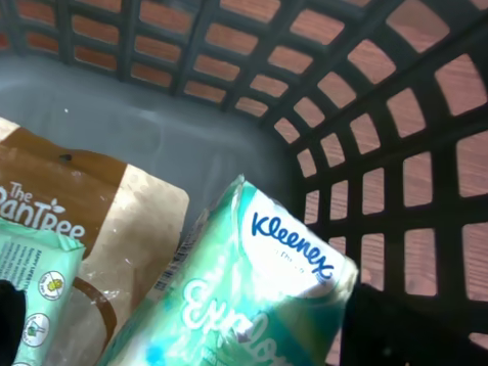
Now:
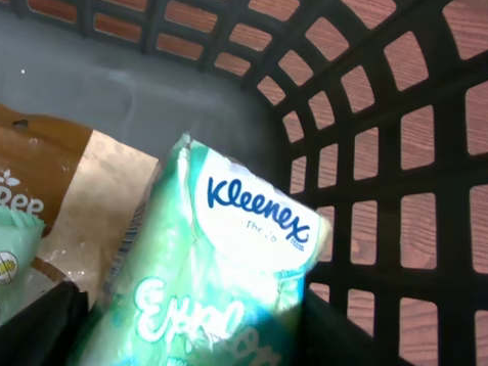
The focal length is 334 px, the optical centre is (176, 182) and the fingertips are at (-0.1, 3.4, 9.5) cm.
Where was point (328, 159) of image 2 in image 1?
[339, 192]
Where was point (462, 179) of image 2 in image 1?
[457, 217]
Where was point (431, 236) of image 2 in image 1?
[431, 267]
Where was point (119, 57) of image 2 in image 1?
[150, 99]
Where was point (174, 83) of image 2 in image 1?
[198, 122]
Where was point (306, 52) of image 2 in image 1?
[318, 99]
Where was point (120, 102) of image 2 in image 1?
[150, 138]
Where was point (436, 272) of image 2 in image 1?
[436, 298]
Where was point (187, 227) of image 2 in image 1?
[233, 247]
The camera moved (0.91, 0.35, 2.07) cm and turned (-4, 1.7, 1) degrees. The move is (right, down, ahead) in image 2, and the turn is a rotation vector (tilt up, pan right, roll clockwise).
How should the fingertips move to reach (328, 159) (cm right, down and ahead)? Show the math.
Same point in image 1: (339, 192)
Lens distortion: small
Without the rotation = (339, 192) rotated by (4, -1.7, -1) degrees = (327, 166)
Shift in y = 166 − 159 = 7 px, too small to triangulate
Estimated depth ≈ 16.6 cm
Right of the camera ≈ 7.7 cm
Down from the camera ≈ -1.1 cm
From the fingertips = (right, down, depth) − fingertips = (7.7, -1.1, 16.6) − (-0.1, 3.4, 9.5) = (7.8, -4.5, 7.1) cm
Would closing now pinch that exact spot? no
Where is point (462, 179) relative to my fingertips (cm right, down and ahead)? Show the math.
Same point in image 1: (457, 217)
Lens distortion: small
Without the rotation = (457, 217) rotated by (4, -1.7, -1) degrees = (440, 188)
Shift in x = 440 − 462 = -22 px
Pixels from centre = 440 − 176 = 264 px
Depth = (focal length × move right − pixels from centre × move ahead) ÷ shift = (334 × 0.91 − 264 × 2.07) ÷ (-22) = (303.94 − 546.48) ÷ (-22) = -242.54 ÷ (-22) = 11.0 cm
Right of the camera ≈ 9.6 cm
Down from the camera ≈ -0.1 cm
From the fingertips = (right, down, depth) − fingertips = (9.6, -0.1, 11.0) − (-0.1, 3.4, 9.5) = (9.7, -3.5, 1.5) cm
Would closing now pinch that exact spot? no
